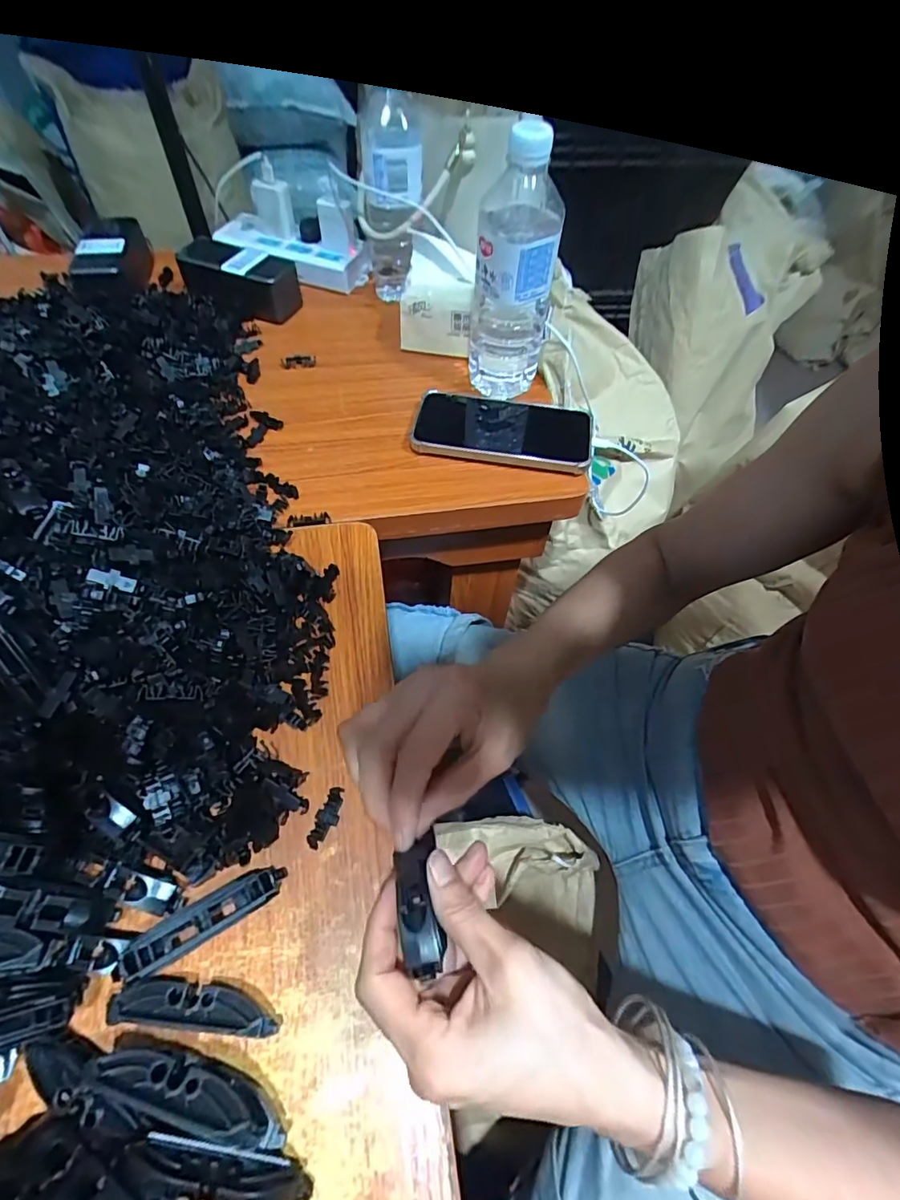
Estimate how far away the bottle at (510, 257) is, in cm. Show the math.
Opposite edges: (536, 116), (492, 399)
Real size ≈ 25.7 cm
Size in pixels = sqrt((536 - 492)^2 + (399 - 116)^2) = 286 px
Focal length ≈ 520 px
Distance from the camera = focal length * real size / size in pixels = 520 * 25.7 / 286 = 46.7 cm
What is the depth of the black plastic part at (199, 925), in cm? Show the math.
Opposite edges: (112, 977), (285, 869)
Real size ≈ 10.9 cm
Size in pixels = sqrt((285 - 112)^2 + (977 - 869)^2) = 204 px
Distance from the camera = focal length * real size / size in pixels = 520 * 10.9 / 204 = 27.8 cm
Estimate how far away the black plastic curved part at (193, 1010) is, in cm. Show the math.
Opposite edges: (107, 1004), (280, 1020)
Real size ≈ 8.6 cm
Size in pixels = sqrt((280 - 107)^2 + (1020 - 1004)^2) = 174 px
Distance from the camera = focal length * real size / size in pixels = 520 * 8.6 / 174 = 25.7 cm
